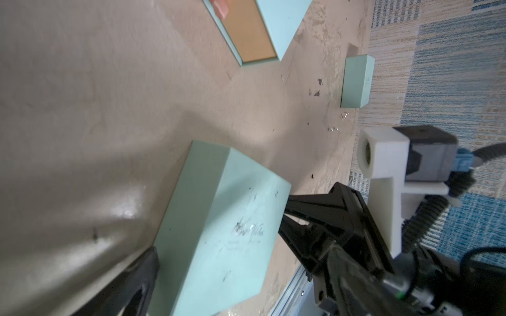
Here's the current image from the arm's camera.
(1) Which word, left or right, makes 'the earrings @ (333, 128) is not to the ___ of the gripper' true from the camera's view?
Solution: left
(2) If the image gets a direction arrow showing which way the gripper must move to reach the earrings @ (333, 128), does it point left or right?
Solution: right
